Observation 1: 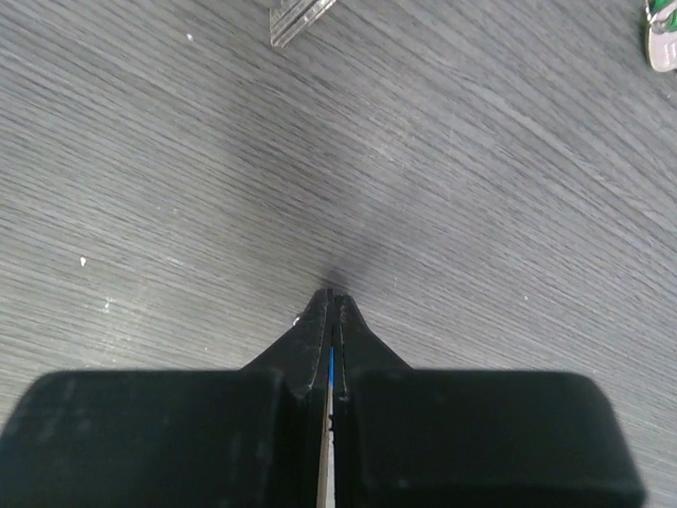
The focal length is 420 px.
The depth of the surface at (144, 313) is 14.6 centimeters.
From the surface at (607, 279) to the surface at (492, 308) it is 4.7 centimeters.
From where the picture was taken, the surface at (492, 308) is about 16.4 centimeters away.
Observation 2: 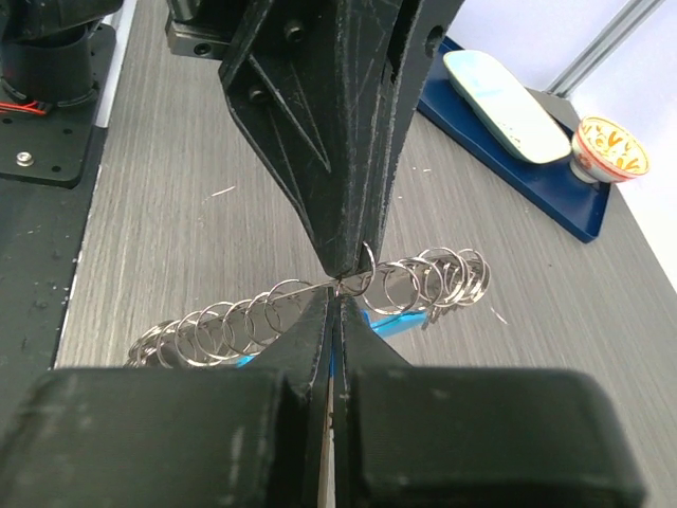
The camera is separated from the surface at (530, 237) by 49.3 centimeters.
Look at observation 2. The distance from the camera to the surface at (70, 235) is 30.0 centimeters.
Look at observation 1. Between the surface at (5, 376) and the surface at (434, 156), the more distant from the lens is the surface at (5, 376).
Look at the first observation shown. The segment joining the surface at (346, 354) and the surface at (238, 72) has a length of 7.5 centimeters.
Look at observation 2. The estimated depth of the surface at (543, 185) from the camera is 55.5 centimeters.
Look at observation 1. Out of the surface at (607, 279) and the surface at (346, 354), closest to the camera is the surface at (346, 354).
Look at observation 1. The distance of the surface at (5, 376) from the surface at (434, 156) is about 17.5 centimeters.
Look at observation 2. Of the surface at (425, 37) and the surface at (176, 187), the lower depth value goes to the surface at (425, 37).
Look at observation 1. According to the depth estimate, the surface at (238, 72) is 10.6 centimeters from the camera.
